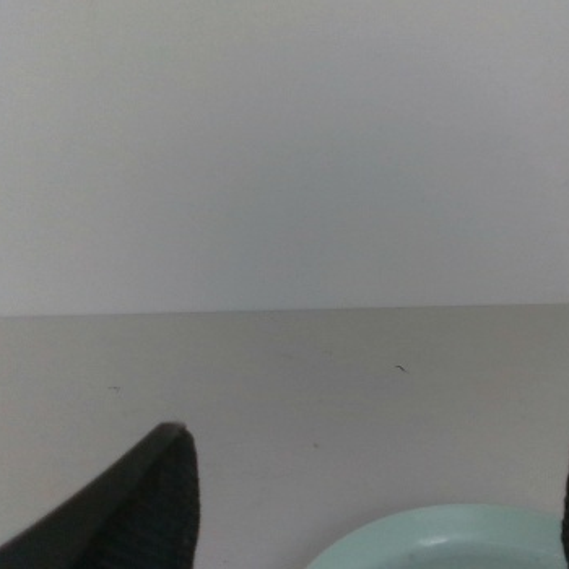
Lining my fingers up with the pale mint green bowl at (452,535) takes a sideways move of 4.5 centimeters right.
Relative to the camera, the pale mint green bowl sits at a depth of 36.7 centimeters.
